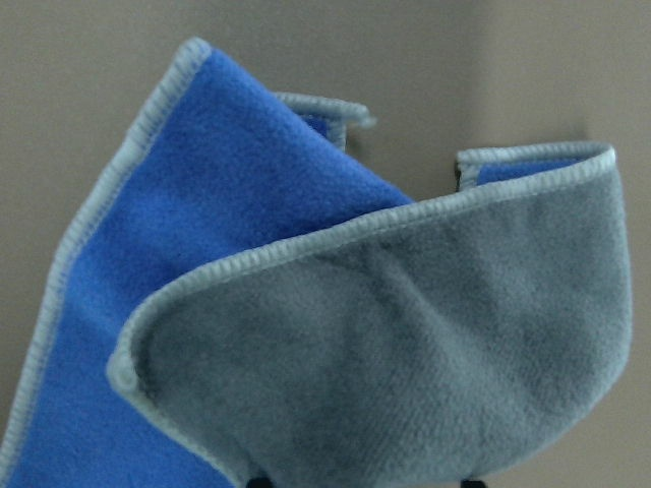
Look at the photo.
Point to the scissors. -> I don't see any scissors in this image.
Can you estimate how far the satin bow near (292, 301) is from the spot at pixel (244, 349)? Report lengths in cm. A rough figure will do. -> The camera can't see the satin bow from here.
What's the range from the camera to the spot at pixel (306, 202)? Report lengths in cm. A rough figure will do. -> Around 14 cm.
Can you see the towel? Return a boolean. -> True
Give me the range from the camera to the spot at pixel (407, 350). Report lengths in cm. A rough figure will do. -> I'd estimate 14 cm.
